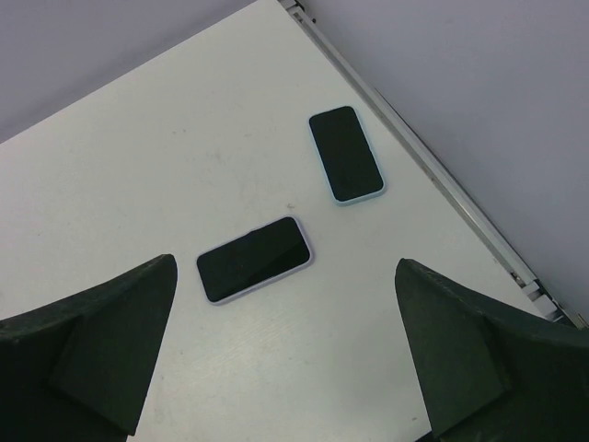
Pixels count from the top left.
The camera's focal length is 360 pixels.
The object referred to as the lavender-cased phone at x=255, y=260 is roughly 0.148 m long.
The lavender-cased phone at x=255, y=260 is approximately 0.072 m in width.
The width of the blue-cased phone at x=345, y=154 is 0.070 m.
